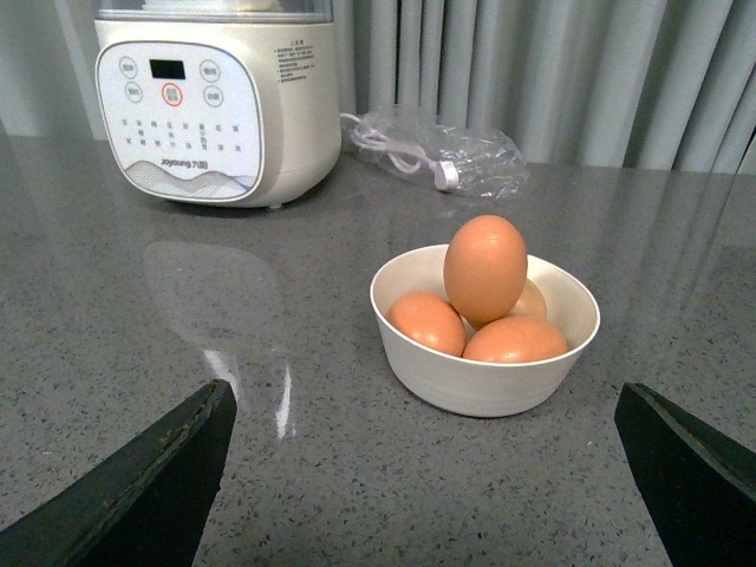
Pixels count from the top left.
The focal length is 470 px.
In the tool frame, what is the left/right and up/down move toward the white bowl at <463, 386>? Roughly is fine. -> Right by 0.03 m / down by 0.08 m.
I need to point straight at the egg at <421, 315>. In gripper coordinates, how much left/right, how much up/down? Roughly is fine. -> Right by 0.01 m / down by 0.06 m.
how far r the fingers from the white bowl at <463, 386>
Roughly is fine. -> 0.12 m.
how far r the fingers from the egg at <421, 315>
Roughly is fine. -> 0.15 m.
